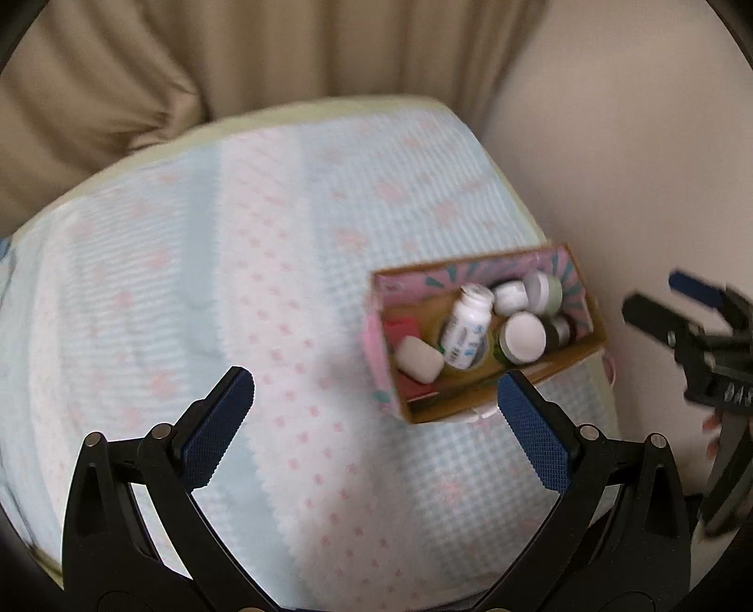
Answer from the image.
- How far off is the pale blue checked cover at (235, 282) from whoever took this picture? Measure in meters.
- Around 0.393 m.
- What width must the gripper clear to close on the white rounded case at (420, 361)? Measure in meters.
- Around 0.060 m.
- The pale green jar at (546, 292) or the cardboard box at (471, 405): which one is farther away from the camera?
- The pale green jar.
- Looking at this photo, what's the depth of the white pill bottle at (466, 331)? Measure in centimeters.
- Around 32.5 cm.
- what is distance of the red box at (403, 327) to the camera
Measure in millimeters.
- Around 348 mm.
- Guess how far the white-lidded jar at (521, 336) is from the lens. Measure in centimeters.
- Around 34.4 cm.
